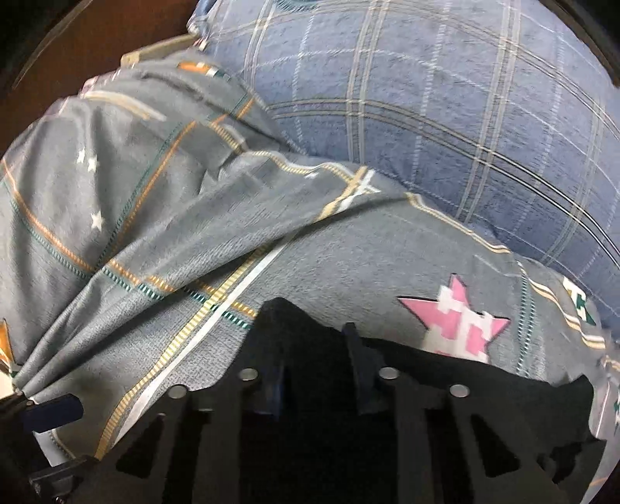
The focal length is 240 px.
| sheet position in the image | x=194, y=233 |
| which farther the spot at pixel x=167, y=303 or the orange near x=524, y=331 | can't see any orange |
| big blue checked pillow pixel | x=426, y=97 |
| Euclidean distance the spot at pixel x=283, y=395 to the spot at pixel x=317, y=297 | 91 mm |
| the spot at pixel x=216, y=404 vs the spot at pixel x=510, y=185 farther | the spot at pixel x=510, y=185 |
